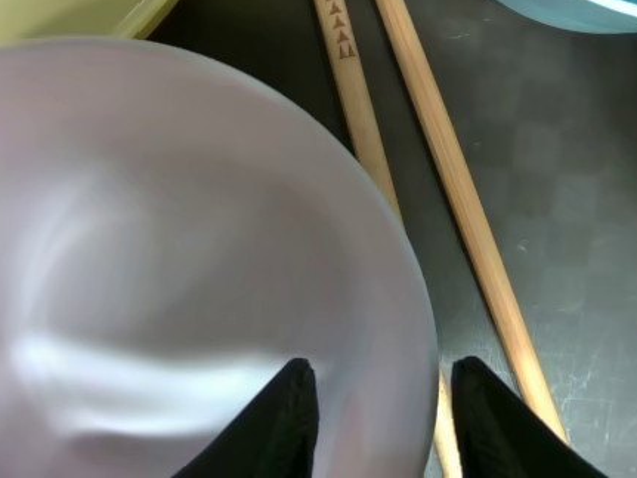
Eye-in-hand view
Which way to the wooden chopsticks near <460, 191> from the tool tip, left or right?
From the hand's current position, the wooden chopsticks near <460, 191> is to the right.

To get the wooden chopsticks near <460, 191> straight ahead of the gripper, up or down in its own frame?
To aim directly at the wooden chopsticks near <460, 191>, the end effector must shift, in its own frame, up.

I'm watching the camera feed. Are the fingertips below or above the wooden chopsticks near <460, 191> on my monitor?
In the photo, the fingertips are below the wooden chopsticks near <460, 191>.

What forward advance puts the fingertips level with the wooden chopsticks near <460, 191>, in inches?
The along-axis distance from the fingertips to the wooden chopsticks near <460, 191> works out to 1.6 in.

